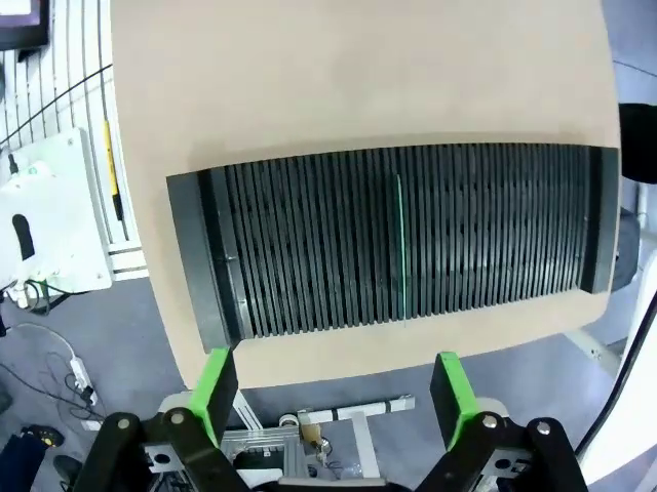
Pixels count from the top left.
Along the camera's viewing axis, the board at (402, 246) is 341 millimetres out.
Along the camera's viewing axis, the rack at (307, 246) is 351 millimetres out.
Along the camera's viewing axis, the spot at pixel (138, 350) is 1392 millimetres out.
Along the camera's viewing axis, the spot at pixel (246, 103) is 323 millimetres out.
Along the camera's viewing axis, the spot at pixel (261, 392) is 1502 millimetres out.
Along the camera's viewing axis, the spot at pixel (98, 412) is 1499 millimetres out.
